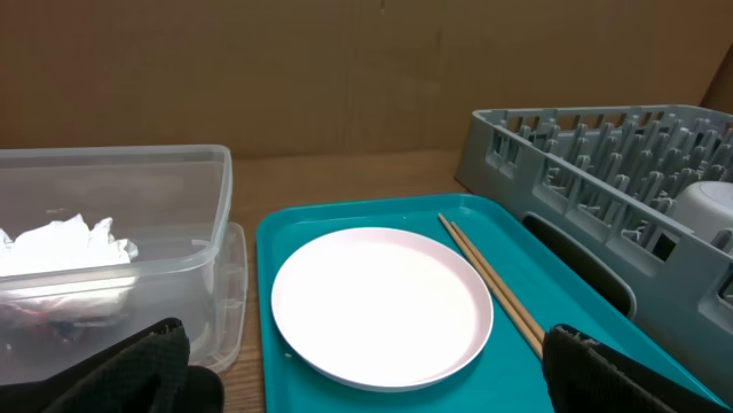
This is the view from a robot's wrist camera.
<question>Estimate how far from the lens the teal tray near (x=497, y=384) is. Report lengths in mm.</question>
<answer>around 272 millimeters</answer>
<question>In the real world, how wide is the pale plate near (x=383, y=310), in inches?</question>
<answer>around 7 inches</answer>
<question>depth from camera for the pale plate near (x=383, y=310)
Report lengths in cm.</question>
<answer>around 32 centimeters</answer>
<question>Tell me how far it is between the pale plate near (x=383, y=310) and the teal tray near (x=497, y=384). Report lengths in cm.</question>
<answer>around 11 centimeters</answer>
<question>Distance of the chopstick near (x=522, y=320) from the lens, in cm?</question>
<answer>around 32 centimeters</answer>
